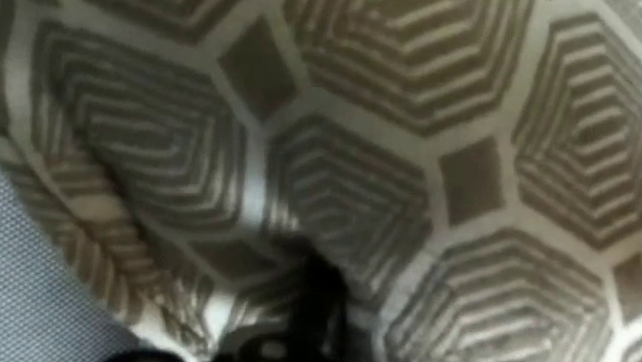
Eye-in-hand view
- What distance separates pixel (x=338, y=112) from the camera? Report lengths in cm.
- 12.8 centimetres
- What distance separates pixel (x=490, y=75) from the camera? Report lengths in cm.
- 13.2 centimetres
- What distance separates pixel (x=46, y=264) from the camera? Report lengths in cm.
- 21.0 centimetres
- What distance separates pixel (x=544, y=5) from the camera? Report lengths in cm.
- 13.8 centimetres
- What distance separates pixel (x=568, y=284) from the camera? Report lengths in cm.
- 13.3 centimetres
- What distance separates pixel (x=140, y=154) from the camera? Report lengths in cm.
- 13.9 centimetres
